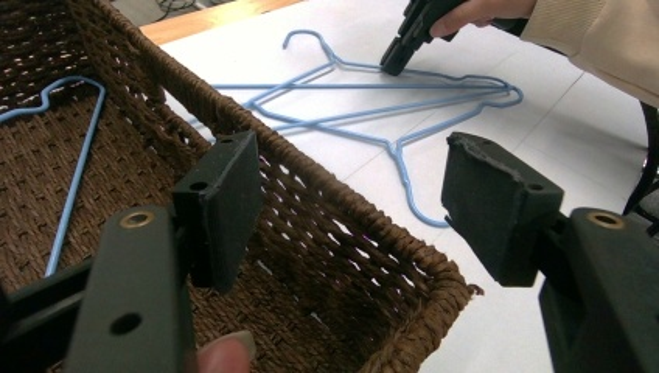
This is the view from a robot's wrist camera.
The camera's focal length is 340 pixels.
**Checking: how far is point [174, 261] from my camera right now in centimetres? A rough figure will do.**
6 cm

**Checking: how far is point [356, 122] from my camera right now in centimetres? A rough figure will do.**
36 cm

**Checking: how far is point [115, 195] from my camera right now in centimetres? A rough figure will do.**
26 cm

**Checking: how far is point [280, 145] from my camera right now in centimetres? A rough figure will do.**
16 cm

**Checking: how far is point [196, 36] from my camera right now in centimetres? A rough figure will do.**
43 cm

